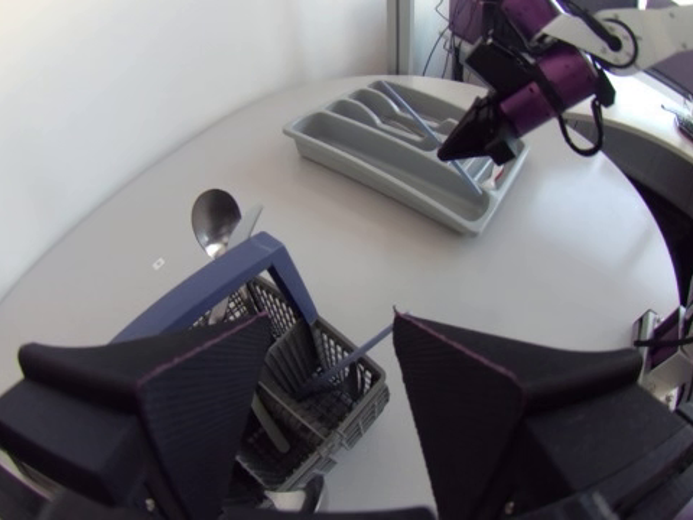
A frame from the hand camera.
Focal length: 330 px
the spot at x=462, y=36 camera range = 40 inches
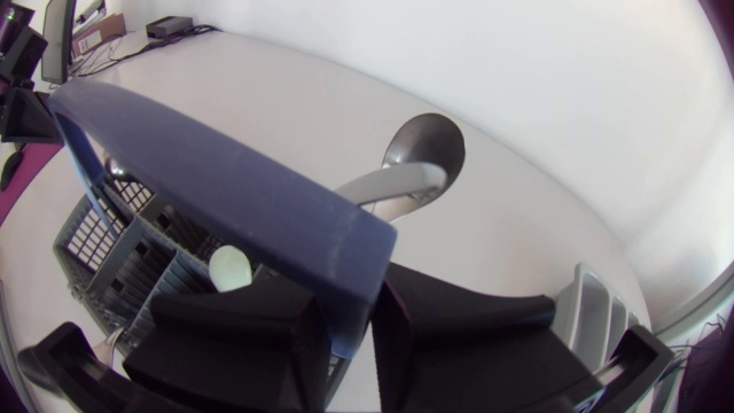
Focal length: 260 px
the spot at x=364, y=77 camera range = 21 inches
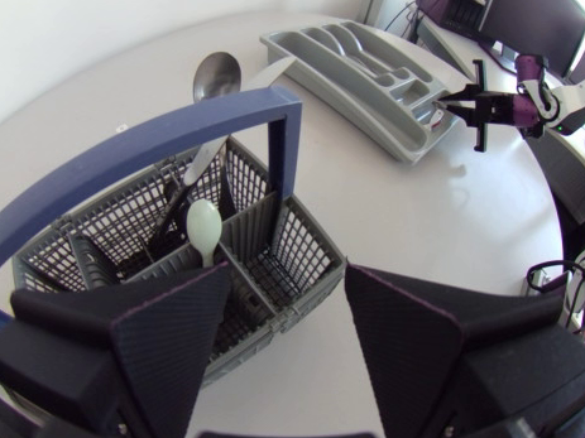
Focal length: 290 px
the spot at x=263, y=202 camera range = 8 inches
